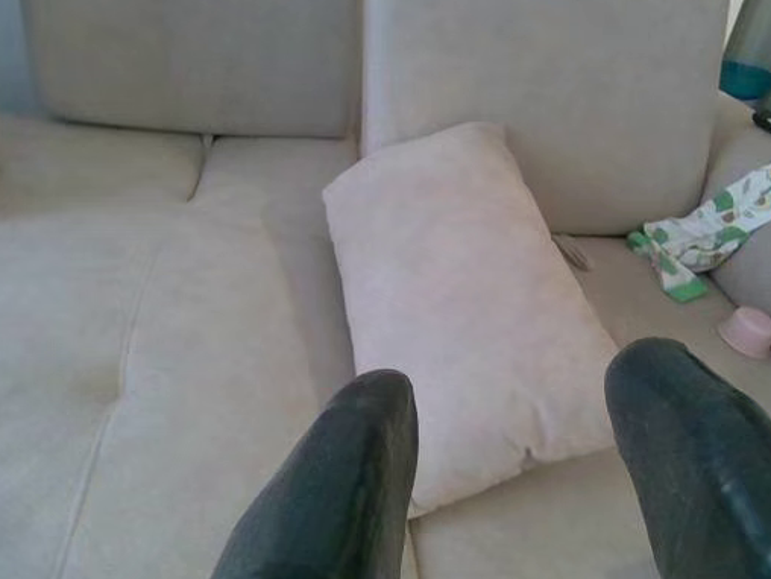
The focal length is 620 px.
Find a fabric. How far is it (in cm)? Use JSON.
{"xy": [547, 49], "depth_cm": 92.7}
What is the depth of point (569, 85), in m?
0.95
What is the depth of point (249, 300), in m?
0.81
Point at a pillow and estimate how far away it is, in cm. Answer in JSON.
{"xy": [465, 300], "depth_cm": 64.1}
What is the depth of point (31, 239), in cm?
85.7
